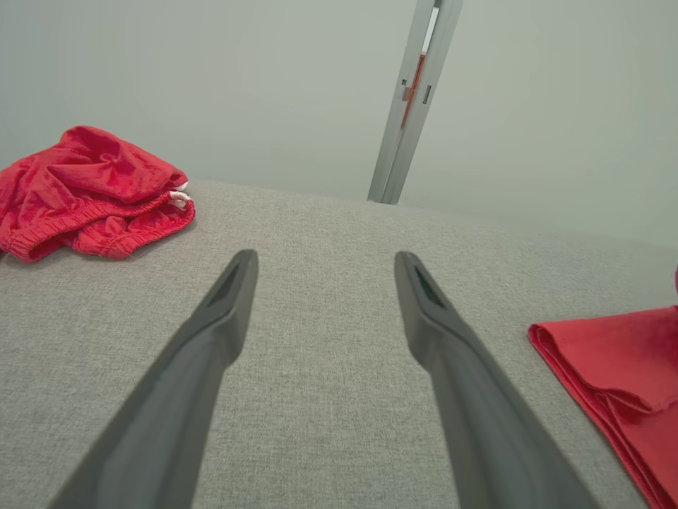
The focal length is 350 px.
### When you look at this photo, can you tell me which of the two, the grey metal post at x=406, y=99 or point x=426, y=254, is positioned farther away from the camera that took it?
grey metal post at x=406, y=99

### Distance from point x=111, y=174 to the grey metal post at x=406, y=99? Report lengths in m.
0.576

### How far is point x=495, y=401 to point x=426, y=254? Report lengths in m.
0.313

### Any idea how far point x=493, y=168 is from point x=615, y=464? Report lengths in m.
0.675

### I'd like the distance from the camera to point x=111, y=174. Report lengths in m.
0.291

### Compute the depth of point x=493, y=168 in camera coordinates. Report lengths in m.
0.787

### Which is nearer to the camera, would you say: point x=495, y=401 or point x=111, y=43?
point x=495, y=401

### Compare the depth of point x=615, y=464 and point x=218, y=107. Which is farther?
point x=218, y=107

